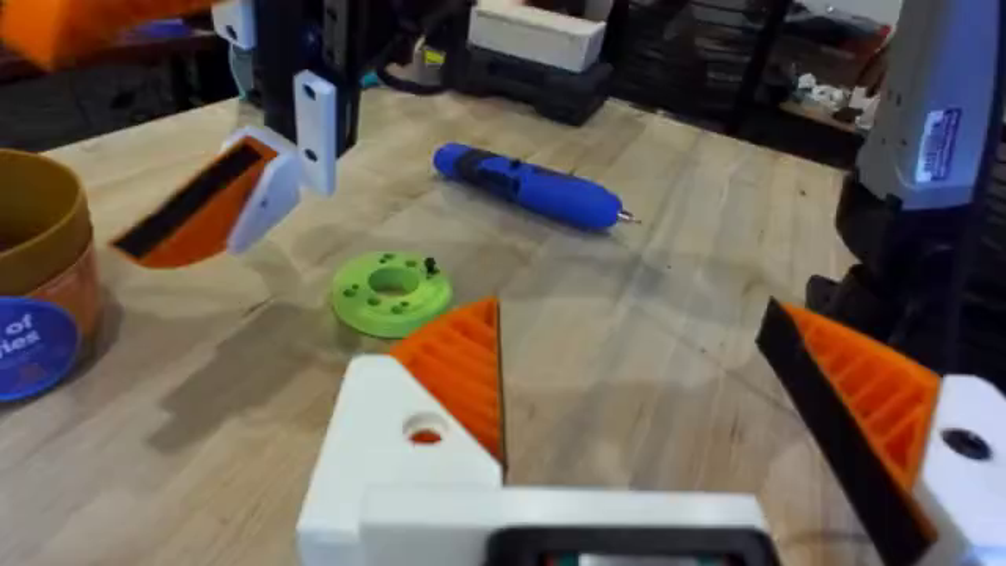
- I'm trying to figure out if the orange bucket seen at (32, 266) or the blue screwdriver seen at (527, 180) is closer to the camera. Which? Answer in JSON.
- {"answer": "orange bucket"}
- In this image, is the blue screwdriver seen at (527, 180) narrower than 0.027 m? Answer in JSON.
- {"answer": false}
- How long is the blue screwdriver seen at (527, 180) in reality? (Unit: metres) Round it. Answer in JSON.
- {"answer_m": 0.22}
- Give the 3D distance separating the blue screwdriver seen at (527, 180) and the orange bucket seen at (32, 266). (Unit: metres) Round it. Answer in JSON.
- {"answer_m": 0.40}
